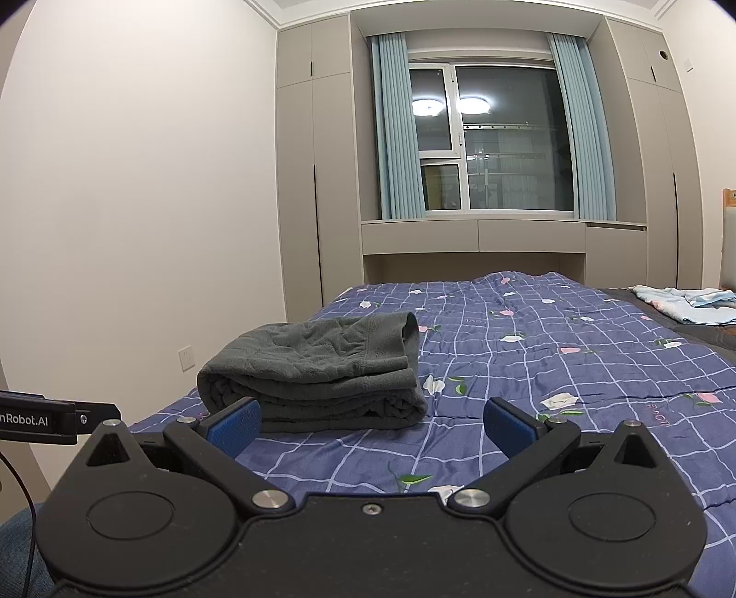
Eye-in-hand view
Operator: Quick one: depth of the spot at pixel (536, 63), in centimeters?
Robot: 205.0 centimeters
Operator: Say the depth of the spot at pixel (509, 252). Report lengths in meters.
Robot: 2.030 meters
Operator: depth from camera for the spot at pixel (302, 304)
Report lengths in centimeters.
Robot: 225.7 centimeters
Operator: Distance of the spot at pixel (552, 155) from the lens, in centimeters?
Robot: 236.8 centimeters
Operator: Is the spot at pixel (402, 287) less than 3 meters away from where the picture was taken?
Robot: Yes
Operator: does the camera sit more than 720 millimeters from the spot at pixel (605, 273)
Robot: Yes
